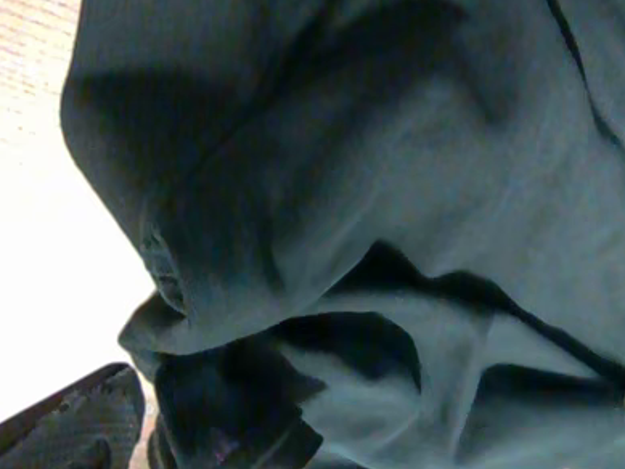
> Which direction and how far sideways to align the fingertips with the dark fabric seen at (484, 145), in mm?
right 35 millimetres
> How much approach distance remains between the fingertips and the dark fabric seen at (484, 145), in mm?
105 millimetres
